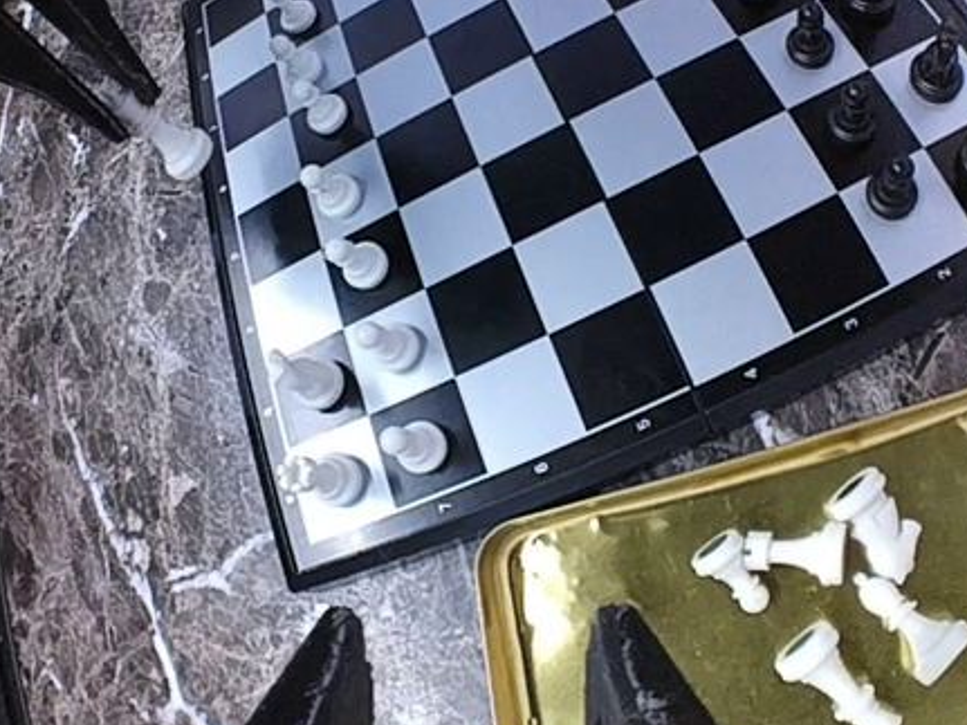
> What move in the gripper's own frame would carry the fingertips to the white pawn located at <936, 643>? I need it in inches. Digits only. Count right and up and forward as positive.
4.6, -2.8, 1.4
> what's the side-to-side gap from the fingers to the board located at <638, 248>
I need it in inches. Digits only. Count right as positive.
1.9
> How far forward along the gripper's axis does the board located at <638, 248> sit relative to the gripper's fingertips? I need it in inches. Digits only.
5.6
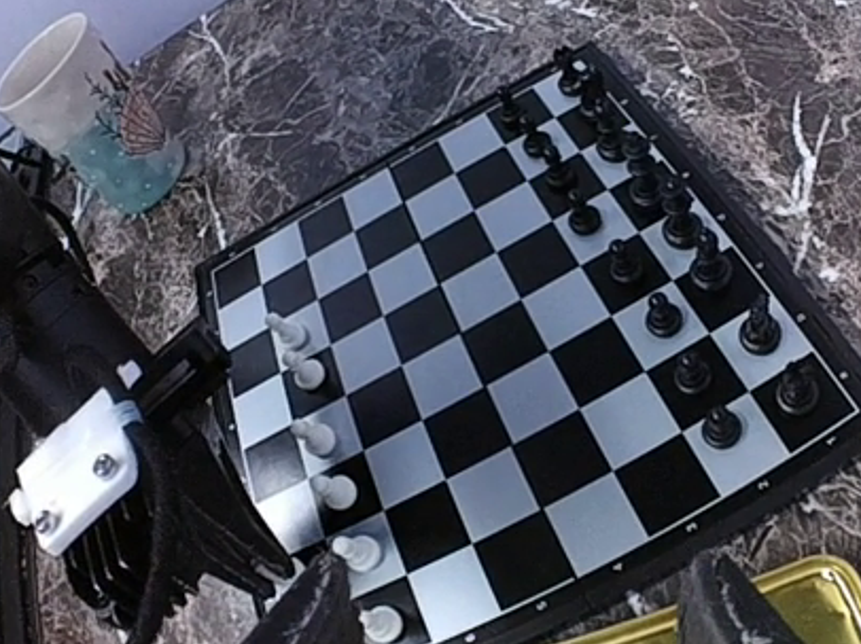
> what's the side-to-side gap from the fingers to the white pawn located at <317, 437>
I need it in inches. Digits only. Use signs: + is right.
-3.7
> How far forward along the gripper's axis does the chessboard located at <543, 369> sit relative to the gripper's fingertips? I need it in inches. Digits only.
7.6
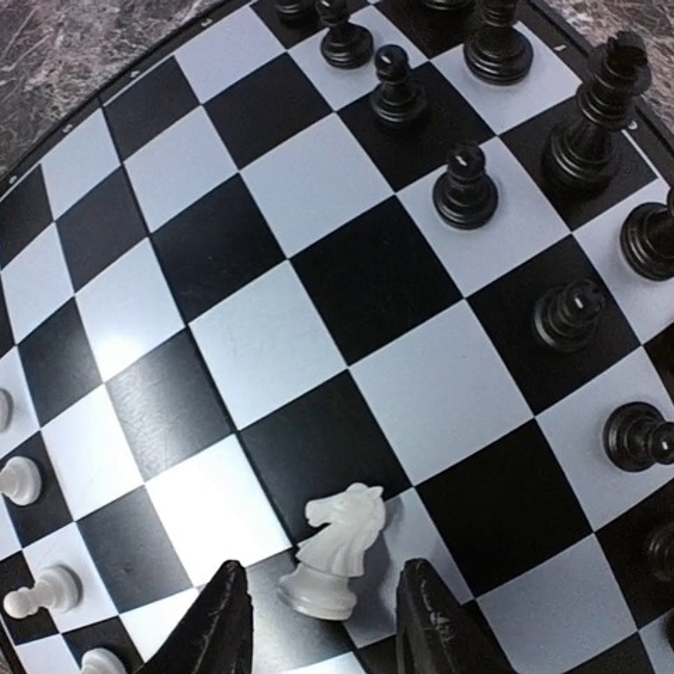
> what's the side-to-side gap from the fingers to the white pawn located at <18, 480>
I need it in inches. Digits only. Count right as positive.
-3.8
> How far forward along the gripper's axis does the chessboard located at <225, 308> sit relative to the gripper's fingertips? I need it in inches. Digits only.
2.0
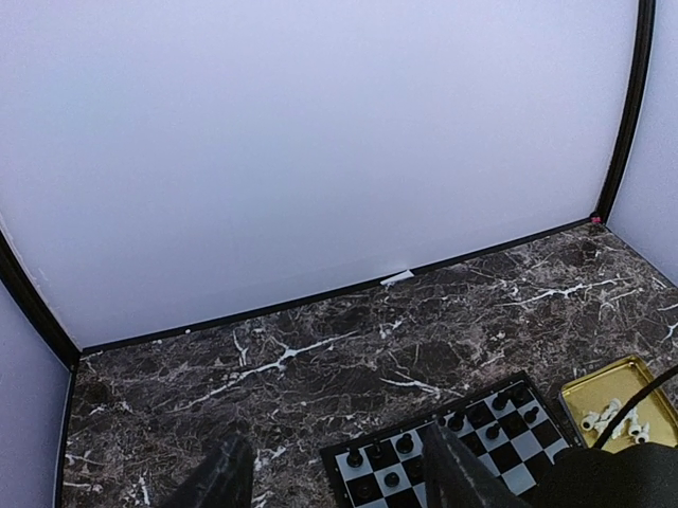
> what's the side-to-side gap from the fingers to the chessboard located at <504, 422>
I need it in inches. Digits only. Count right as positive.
8.0
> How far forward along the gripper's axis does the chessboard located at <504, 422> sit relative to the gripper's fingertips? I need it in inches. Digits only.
7.5
